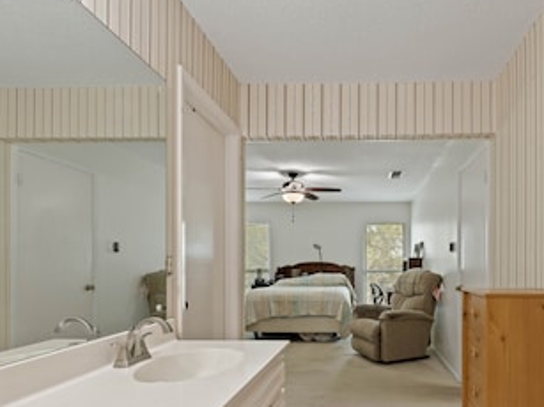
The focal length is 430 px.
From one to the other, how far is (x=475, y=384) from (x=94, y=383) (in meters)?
1.68

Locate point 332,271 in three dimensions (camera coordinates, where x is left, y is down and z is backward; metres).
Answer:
(-1.21, 1.33, -7.98)

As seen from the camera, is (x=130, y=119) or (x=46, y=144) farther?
(x=130, y=119)

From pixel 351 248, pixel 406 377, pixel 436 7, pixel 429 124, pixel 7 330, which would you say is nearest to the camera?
pixel 7 330

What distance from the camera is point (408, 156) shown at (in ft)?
16.4

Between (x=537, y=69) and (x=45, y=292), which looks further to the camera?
(x=537, y=69)

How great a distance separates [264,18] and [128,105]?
101cm

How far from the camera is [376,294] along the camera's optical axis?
787 centimetres

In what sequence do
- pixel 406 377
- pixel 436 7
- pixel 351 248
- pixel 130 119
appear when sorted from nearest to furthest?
pixel 130 119
pixel 436 7
pixel 406 377
pixel 351 248

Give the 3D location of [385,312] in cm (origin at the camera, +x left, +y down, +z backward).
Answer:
(-134, 127, -470)

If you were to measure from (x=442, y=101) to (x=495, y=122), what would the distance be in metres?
0.41

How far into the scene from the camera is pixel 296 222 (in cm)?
849

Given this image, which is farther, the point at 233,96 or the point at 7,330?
the point at 233,96

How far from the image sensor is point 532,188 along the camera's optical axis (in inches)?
86.1

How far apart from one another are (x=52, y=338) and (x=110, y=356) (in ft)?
0.87

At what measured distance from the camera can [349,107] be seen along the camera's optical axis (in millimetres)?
3227

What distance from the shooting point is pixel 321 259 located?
8327 millimetres

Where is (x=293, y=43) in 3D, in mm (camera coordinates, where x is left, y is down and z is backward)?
(-171, -920, -2742)

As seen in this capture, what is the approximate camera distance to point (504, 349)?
1.64 meters

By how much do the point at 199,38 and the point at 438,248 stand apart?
152 inches

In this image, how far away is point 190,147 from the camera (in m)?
2.50

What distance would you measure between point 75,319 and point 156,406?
56 cm

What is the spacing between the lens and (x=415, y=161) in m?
5.22
